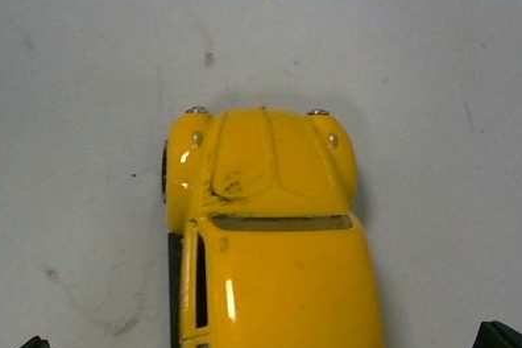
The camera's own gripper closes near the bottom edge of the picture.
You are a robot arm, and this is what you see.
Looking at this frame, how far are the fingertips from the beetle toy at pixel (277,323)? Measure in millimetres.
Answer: Close to 10 mm.
